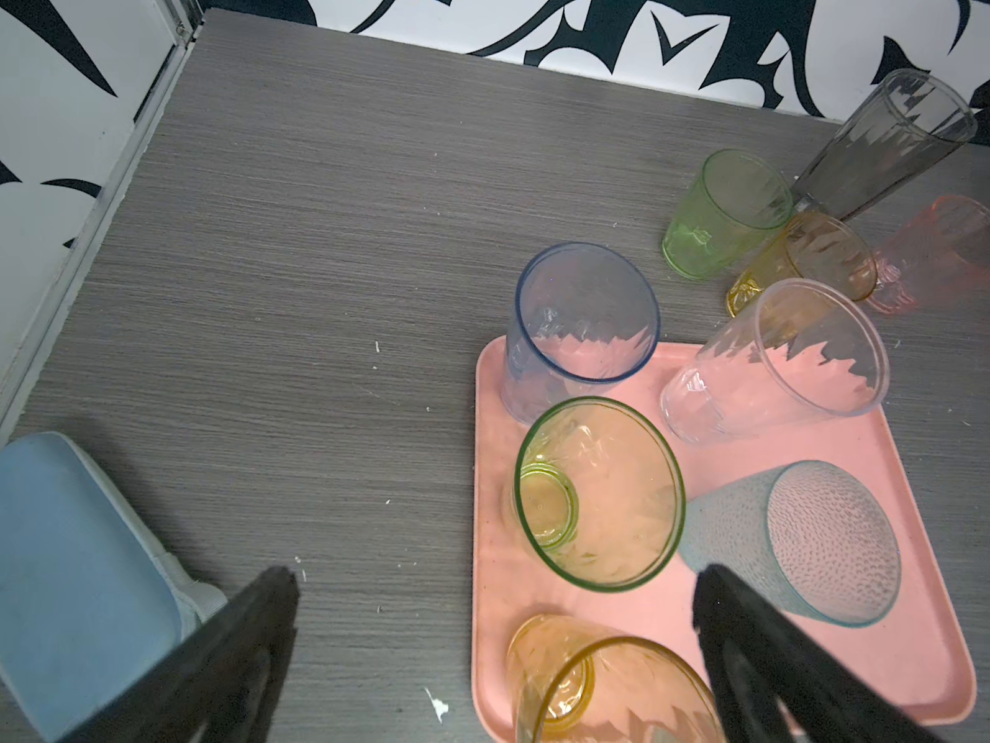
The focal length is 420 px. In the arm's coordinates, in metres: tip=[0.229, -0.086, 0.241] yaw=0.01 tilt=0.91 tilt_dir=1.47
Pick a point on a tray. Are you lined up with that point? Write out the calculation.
Tray: at (909, 656)
Going straight down, the gripper lands at: (445, 574)
Error right in the image ≈ 0.358 m
Error up in the image ≈ -0.059 m
Image right, in the arm's axes = (cos(yaw), sin(yaw)) = (cos(0.01), sin(0.01)) = (1.000, 0.010)
Image up, in the arm's axes = (-sin(yaw), cos(yaw)) = (-0.010, 1.000)
Move = error right · image right + error up · image up = 0.358 · (1.000, 0.010) + (-0.059) · (-0.010, 1.000) = (0.359, -0.055) m
Goal = tip + move = (0.229, -0.086) + (0.359, -0.055) = (0.588, -0.141) m
Length of the move = √(0.359² + (-0.055)²) = 0.363 m
Lined up (within 0.02 m)? 0.363 ≥ 0.02, so no
